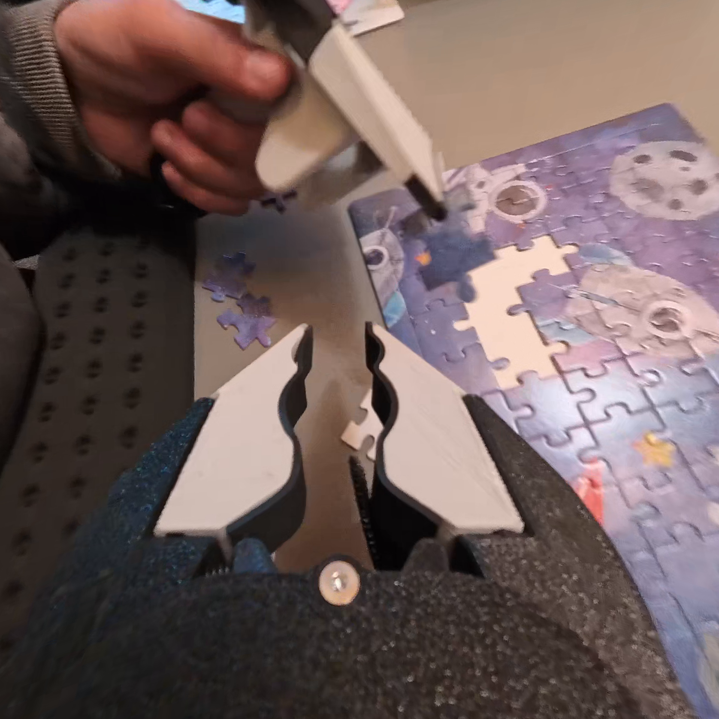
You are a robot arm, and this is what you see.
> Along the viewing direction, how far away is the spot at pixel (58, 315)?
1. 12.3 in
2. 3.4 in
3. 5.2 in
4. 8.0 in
4
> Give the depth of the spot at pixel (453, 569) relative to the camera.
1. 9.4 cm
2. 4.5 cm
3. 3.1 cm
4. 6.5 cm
4
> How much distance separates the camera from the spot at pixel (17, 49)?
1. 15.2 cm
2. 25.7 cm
1
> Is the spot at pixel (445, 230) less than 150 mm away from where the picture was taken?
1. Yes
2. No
2
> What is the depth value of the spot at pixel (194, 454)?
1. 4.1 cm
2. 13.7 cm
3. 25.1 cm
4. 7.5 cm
4
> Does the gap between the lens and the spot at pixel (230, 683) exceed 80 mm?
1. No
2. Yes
1
